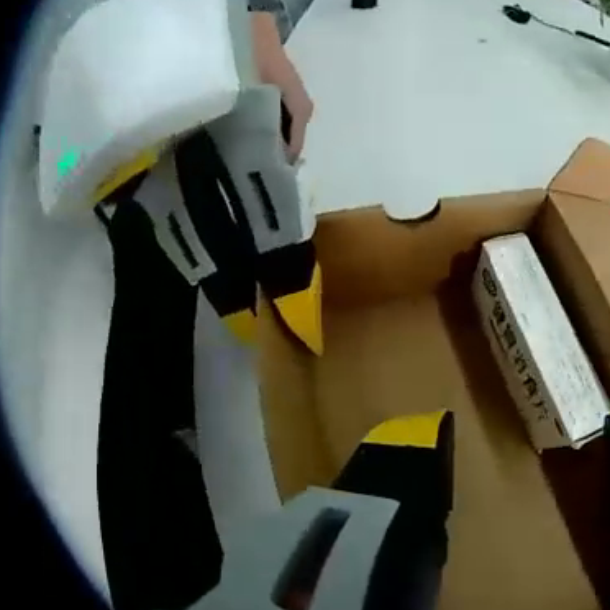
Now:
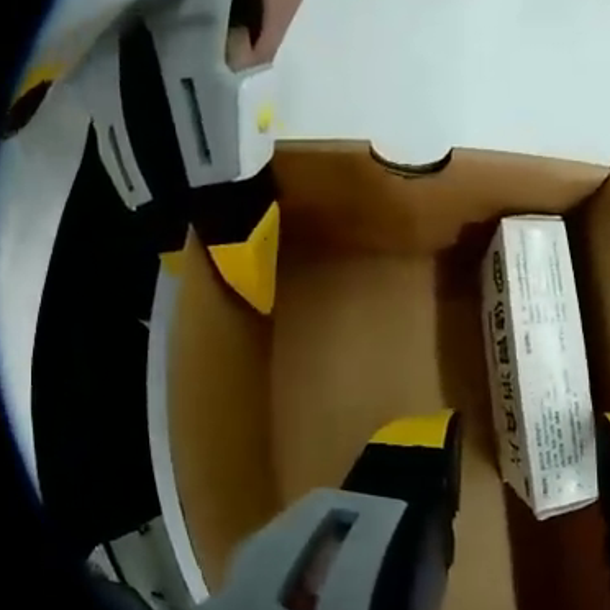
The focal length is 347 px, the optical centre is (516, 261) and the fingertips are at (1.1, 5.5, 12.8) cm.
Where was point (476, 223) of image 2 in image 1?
[463, 252]
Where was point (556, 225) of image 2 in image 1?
[522, 239]
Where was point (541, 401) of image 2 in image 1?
[549, 356]
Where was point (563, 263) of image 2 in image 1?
[534, 264]
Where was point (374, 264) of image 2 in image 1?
[390, 306]
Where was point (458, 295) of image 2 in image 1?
[460, 314]
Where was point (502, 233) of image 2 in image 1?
[486, 253]
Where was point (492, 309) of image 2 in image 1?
[491, 313]
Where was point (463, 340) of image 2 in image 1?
[476, 349]
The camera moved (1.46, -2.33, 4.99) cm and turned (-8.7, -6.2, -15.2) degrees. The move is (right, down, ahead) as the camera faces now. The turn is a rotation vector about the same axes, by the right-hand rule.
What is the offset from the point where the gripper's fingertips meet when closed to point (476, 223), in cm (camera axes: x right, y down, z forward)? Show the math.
In image 1: (463, 252)
Lens distortion: small
Without the rotation = (463, 252) rotated by (8.7, 6.2, 15.2) degrees = (511, 191)
Disparity in x = 511 - 476 = 35 px
Pixels from centre = 511 - 516 = -5 px
Depth = (focal length × move right - pixels from centre × move ahead) / disparity = (347 × 1.46 - (-5) × 4.99) / 35 = (506.62 - (-24.95)) / 35 = 531.57 / 35 = 15.2 cm
Right of the camera = (x - centre x) × depth / focal length = (476 - 516) × 15.2 / 347 = -1.8 cm
Down from the camera = (y - centre y) × depth / focal length = (223 - 261) × 15.2 / 347 = -1.7 cm
Offset = (right, down, depth) - fingertips = (-1.8, -1.7, 15.2) - (1.1, 5.5, 12.8) = (-2.9, -7.2, 2.4) cm
Between the fingers? no
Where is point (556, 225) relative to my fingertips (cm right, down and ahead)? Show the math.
In image 1: (522, 239)
Lens distortion: small
Without the rotation = (522, 239) rotated by (8.7, 6.2, 15.2) degrees = (573, 193)
Disparity in y = 193 - 225 = -32 px
Pixels from centre = 193 - 261 = -68 px
Depth = (focal length × move down - pixels from centre × move ahead) / disparity = (347 × (-2.33) - (-68) × 4.99) / (-32) = (-808.51 - (-339.32)) / (-32) = -469.19 / (-32) = 14.7 cm
Right of the camera = (x - centre x) × depth / focal length = (556 - 516) × 14.7 / 347 = 1.7 cm
Down from the camera = (y - centre y) × depth / focal length = (225 - 261) × 14.7 / 347 = -1.5 cm
Offset = (right, down, depth) - fingertips = (1.7, -1.5, 14.7) - (1.1, 5.5, 12.8) = (0.6, -7.0, 1.9) cm
Between the fingers? no
